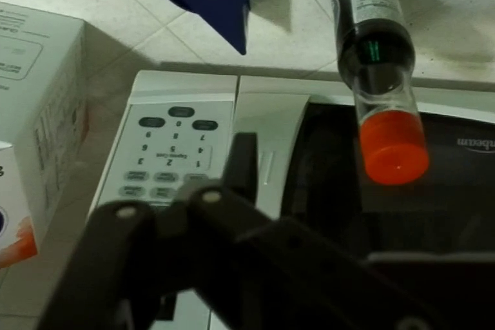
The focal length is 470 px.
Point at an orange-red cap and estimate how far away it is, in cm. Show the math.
Position in the image: (391, 134)
Edges: (386, 111), (401, 184)
Size in the image = sqrt((401 - 386)^2 + (184 - 111)^2) = 75 px
True size ≈ 3.8 cm
Distance = focal length * true size / size in the image = 470 * 3.8 / 75 = 23.8 cm
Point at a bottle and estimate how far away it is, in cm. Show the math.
Position in the image: (374, 45)
Edges: (341, 77), (413, 67)
Size in the image = sqrt((413 - 341)^2 + (77 - 67)^2) = 73 px
True size ≈ 4.3 cm
Distance = focal length * true size / size in the image = 470 * 4.3 / 73 = 27.7 cm
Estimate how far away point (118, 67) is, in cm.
41.2
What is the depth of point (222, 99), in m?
0.368
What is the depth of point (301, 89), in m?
0.384
